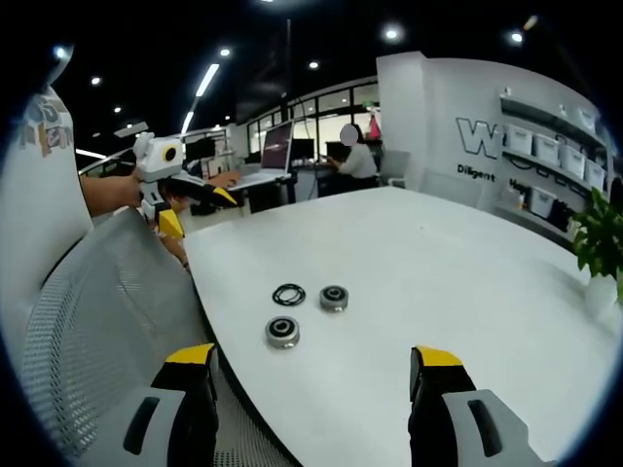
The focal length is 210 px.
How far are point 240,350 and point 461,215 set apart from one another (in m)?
0.92

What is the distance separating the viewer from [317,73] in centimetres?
263.7

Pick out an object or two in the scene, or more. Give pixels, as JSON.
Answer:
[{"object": "rings", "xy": [288, 294]}]

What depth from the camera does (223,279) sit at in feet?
1.17

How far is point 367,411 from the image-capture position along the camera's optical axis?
0.15 m

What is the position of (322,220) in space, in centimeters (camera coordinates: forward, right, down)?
(63.3, 2.7, -8.4)

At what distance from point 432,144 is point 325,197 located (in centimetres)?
196.7

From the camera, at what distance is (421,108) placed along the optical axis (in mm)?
1760

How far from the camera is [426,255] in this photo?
16.46 inches

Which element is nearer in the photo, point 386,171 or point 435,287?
point 435,287

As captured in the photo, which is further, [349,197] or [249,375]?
[349,197]

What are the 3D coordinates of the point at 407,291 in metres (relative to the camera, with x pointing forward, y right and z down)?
(0.314, 0.155, 0.073)

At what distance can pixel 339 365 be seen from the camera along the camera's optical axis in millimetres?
203

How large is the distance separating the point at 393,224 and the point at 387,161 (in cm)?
209.3

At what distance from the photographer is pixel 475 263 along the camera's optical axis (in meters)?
0.38

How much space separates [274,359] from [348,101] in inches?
152.68

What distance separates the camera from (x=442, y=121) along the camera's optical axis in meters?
1.72

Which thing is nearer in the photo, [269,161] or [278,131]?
[278,131]
